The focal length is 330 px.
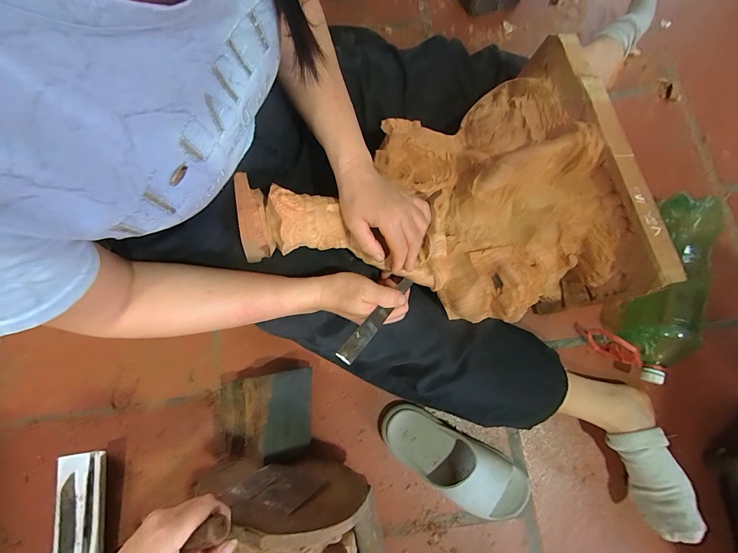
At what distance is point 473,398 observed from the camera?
0.539m

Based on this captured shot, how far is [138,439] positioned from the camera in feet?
1.911

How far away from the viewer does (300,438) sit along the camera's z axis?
54.4 centimetres

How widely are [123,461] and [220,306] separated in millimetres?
453

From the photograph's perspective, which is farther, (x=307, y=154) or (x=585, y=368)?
(x=585, y=368)

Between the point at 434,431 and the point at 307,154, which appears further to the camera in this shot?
the point at 434,431

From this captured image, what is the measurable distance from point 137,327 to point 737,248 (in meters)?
1.035

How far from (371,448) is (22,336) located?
689 mm

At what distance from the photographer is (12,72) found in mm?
143

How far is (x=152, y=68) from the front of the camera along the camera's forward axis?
0.191 m

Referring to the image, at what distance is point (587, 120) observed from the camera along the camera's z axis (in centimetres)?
45.6

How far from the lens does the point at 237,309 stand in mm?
363

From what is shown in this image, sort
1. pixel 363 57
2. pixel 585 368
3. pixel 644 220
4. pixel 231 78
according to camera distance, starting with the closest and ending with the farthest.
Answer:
pixel 231 78, pixel 644 220, pixel 363 57, pixel 585 368

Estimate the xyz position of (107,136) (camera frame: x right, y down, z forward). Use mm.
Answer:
(-149, -79, 187)

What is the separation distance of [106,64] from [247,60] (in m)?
0.121

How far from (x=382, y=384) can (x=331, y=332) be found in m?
0.193

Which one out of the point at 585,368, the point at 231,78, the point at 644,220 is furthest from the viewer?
the point at 585,368

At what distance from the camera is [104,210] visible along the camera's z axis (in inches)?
7.82

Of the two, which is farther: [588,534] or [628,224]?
[588,534]

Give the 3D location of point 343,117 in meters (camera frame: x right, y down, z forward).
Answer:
(-0.030, -0.187, 0.384)

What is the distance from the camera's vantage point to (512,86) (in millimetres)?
547

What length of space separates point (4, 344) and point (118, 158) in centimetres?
70.5

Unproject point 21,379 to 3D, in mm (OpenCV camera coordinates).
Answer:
(-646, 192, 609)
